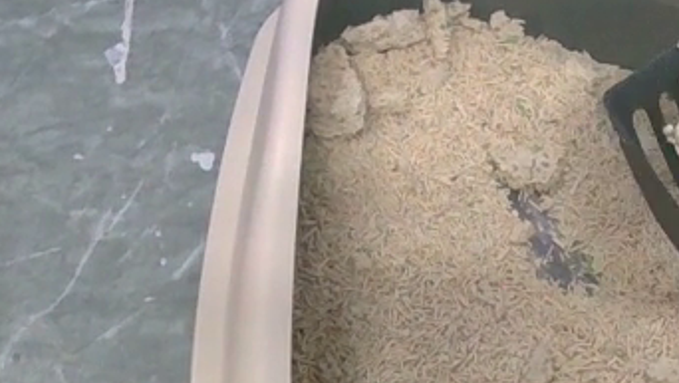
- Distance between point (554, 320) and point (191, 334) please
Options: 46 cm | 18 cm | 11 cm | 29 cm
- 18 cm
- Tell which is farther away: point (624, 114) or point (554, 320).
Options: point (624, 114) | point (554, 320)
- point (554, 320)
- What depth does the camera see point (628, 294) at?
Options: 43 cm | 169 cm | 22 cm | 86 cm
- 43 cm
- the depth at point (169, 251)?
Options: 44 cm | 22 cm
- 44 cm
